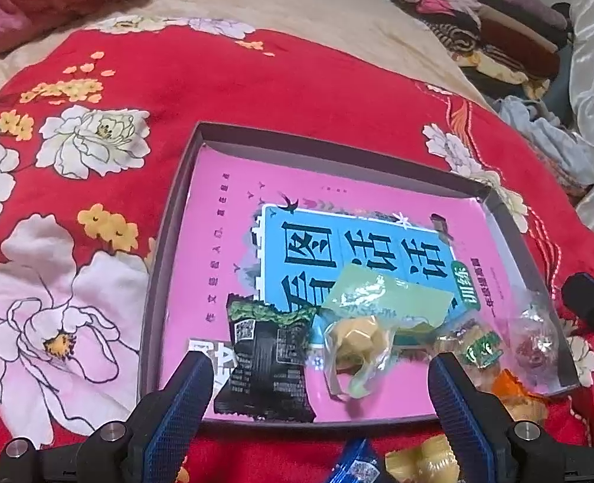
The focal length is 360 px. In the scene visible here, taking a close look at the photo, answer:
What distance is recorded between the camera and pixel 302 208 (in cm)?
28.7

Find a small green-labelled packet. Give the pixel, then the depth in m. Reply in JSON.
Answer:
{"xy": [479, 348], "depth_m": 0.202}

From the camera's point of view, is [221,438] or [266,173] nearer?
[221,438]

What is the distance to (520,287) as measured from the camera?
0.939 ft

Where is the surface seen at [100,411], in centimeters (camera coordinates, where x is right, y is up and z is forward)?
(-9.3, -7.7, 13.9)

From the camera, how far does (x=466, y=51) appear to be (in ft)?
4.357

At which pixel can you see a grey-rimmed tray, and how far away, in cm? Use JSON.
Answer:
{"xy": [172, 235], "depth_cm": 22.4}

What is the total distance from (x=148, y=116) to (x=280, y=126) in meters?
0.133

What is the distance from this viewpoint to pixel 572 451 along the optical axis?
0.058m

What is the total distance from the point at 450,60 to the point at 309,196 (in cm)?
85.4

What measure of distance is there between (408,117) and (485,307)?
300mm

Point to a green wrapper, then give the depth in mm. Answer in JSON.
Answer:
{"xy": [361, 340], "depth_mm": 189}

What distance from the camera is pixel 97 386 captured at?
6.43 inches

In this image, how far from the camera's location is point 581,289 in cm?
13.5

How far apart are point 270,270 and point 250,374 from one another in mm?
87

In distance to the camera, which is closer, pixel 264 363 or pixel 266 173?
pixel 264 363

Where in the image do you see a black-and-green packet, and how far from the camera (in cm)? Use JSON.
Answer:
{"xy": [266, 366], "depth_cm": 16.9}

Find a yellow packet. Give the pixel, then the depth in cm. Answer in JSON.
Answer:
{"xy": [429, 482], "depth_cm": 12.2}

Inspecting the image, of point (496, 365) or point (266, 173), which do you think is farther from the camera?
point (266, 173)

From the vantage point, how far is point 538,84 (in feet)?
4.579

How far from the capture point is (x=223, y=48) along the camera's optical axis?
447 millimetres

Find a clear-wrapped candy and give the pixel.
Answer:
(532, 343)

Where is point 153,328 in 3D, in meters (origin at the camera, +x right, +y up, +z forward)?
(-0.076, -0.044, 0.177)
